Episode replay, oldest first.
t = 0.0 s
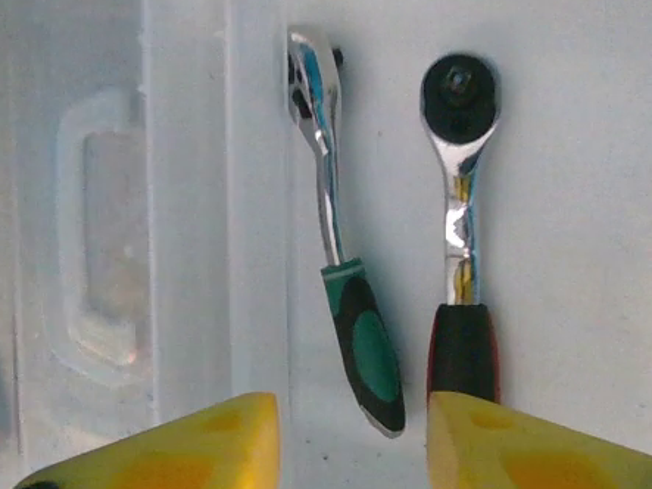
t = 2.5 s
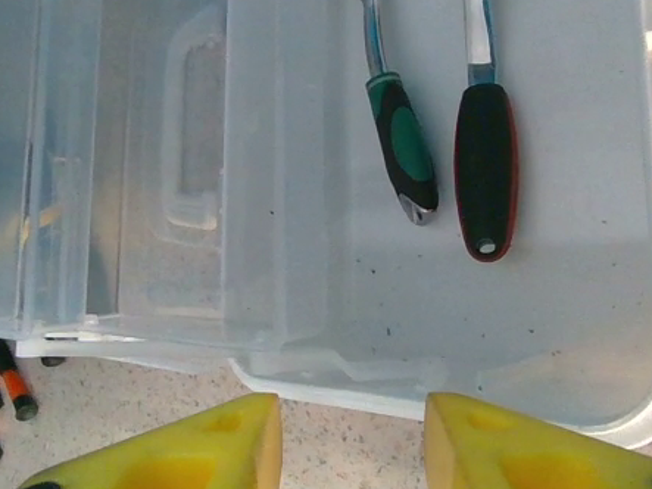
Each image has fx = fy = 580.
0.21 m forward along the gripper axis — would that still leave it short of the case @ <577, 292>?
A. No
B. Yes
A.
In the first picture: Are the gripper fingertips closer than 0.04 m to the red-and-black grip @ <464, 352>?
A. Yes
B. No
B.
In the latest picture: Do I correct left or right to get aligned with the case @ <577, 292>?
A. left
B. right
B.
